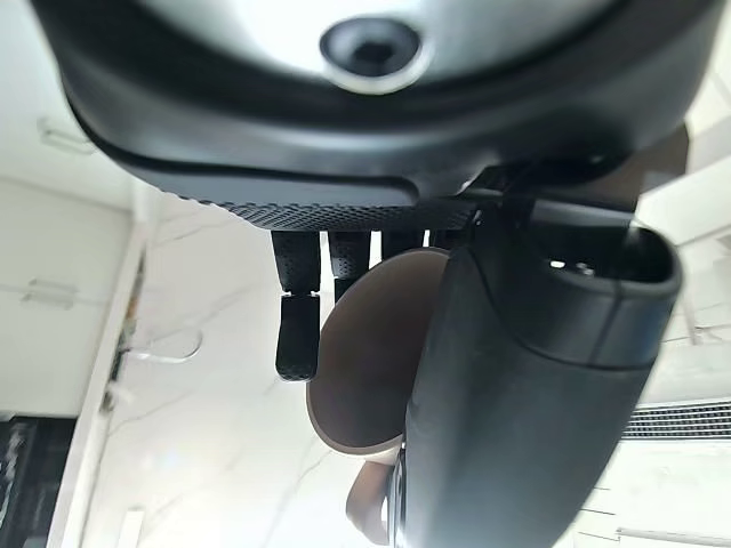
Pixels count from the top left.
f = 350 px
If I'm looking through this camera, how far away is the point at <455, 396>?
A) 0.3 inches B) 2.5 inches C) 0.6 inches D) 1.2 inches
B
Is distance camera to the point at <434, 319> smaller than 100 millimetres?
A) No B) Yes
B
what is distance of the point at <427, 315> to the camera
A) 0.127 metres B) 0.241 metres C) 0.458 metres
A
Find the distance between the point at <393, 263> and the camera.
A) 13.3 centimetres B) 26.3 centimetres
A
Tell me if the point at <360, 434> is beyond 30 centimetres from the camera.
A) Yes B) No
B
